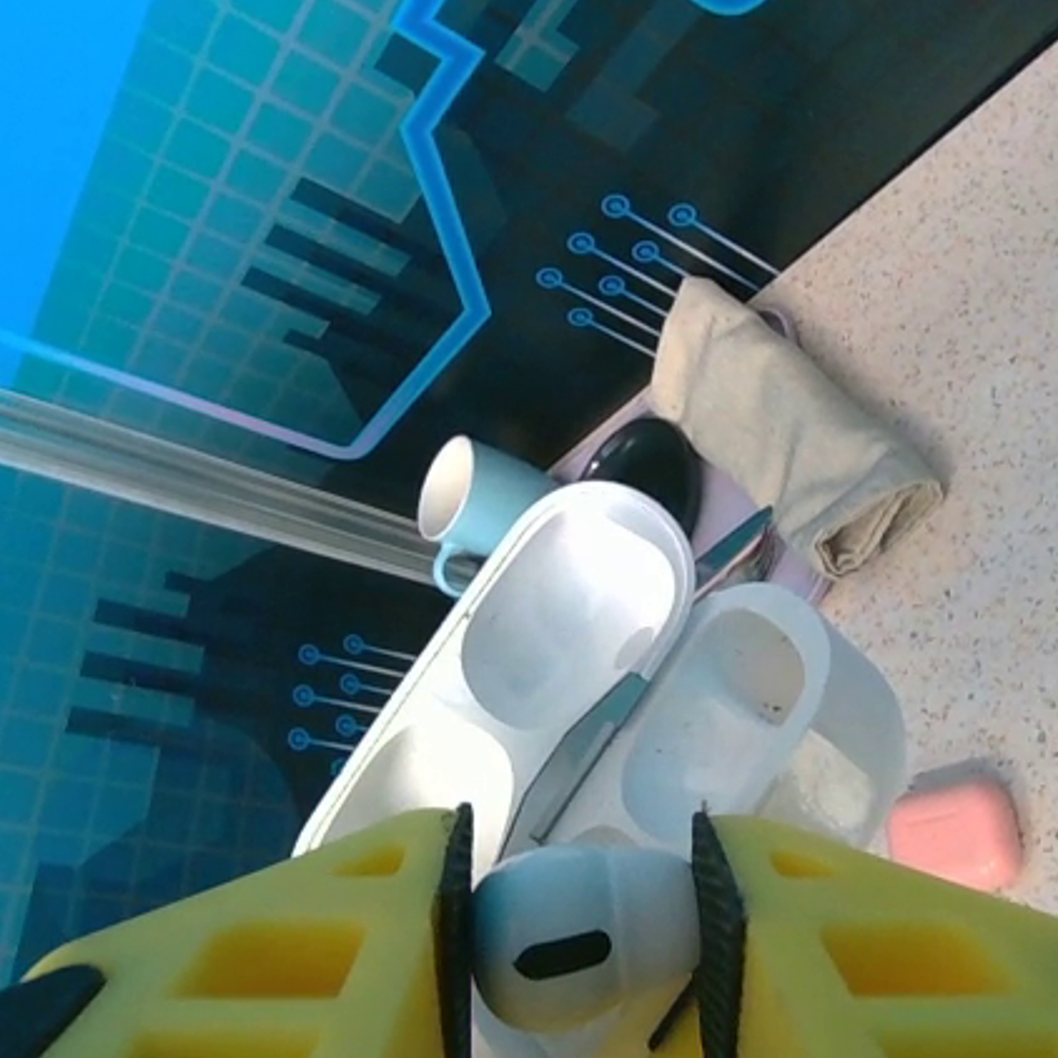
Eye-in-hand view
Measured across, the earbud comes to 1.4 cm.
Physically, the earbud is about 2.0 cm in length.
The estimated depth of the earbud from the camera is 8.4 cm.
